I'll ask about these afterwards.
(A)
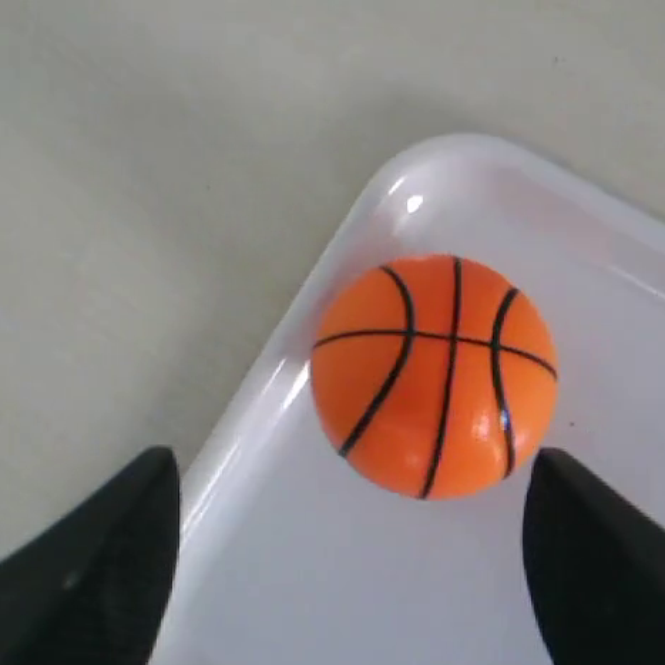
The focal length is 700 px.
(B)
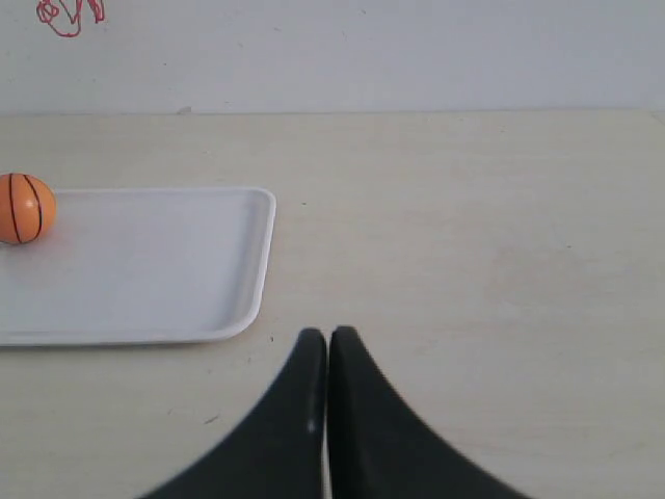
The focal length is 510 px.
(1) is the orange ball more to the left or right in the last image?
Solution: Left
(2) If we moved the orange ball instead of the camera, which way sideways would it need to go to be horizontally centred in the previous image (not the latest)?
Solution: Left
